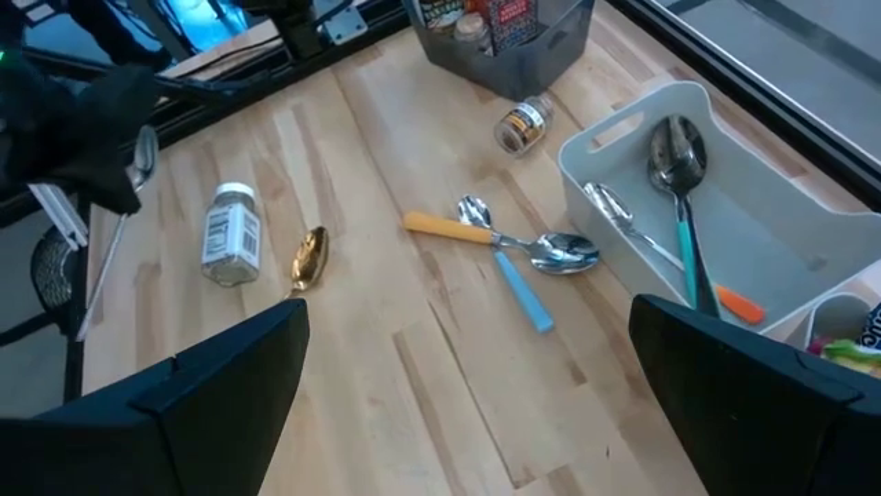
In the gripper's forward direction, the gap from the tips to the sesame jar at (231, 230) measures 34.1 cm.
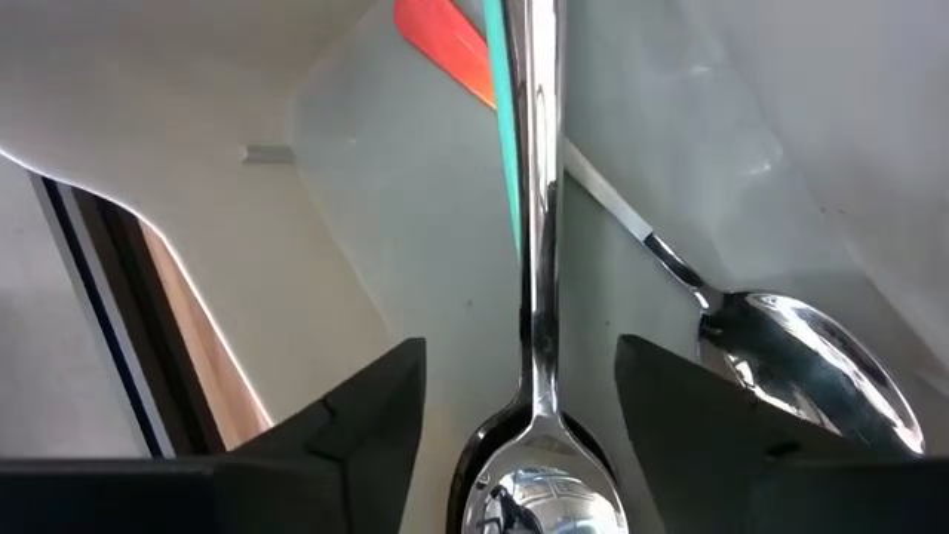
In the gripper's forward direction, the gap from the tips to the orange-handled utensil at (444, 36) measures 5.0 cm.
